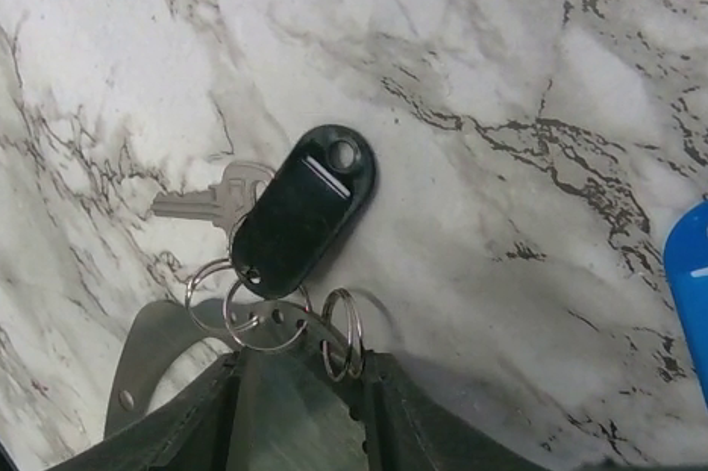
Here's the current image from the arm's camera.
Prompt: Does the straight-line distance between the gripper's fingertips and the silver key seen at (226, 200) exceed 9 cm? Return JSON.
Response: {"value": false}

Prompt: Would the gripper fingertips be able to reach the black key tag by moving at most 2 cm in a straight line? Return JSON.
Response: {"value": false}

